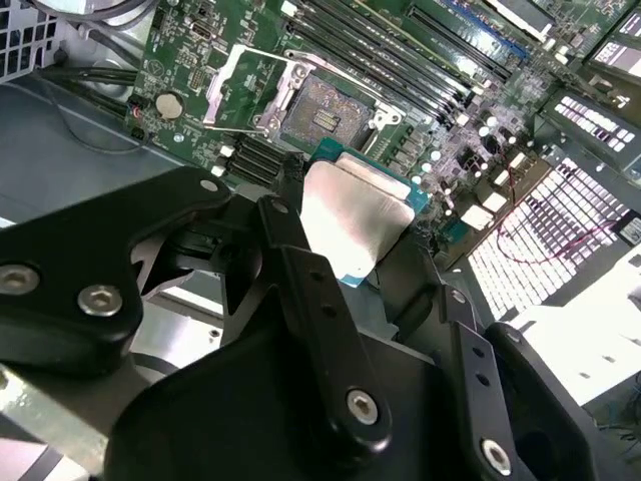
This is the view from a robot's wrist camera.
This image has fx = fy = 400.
Query: Range to the point at [86, 261]? (Unit: m) Tell me briefly.
Result: The point at [86, 261] is at a depth of 0.065 meters.
Query: Distance from the point at [106, 242] to the point at [555, 445]? (Unit: m) Answer in a sentence.
Result: The actual distance between the point at [555, 445] and the point at [106, 242] is close to 0.102 meters.
Query: Can you tell me which is farther away, the point at [106, 242] or the point at [342, 102]? Answer in a sentence.
Result: As for the point at [106, 242] and the point at [342, 102], the farther away is the point at [342, 102].
Query: The point at [596, 286]: less than 0.15 meters from camera?
Result: No
Query: For the point at [217, 154] and the point at [227, 401], whose distance to the camera is larger? Answer in a sentence.
Result: Of the point at [217, 154] and the point at [227, 401], the one with the larger depth is the point at [217, 154].
Query: I'm wondering how far the point at [596, 286] is from the point at [86, 261]. (Unit: m) Answer in a sentence.
Result: distance from the point at [86, 261] to the point at [596, 286] is roughly 0.247 meters
Query: Depth to the point at [555, 445], please. (Unit: m) Answer in a sentence.
Result: Along the camera's viewing axis, the point at [555, 445] is 0.086 meters out.
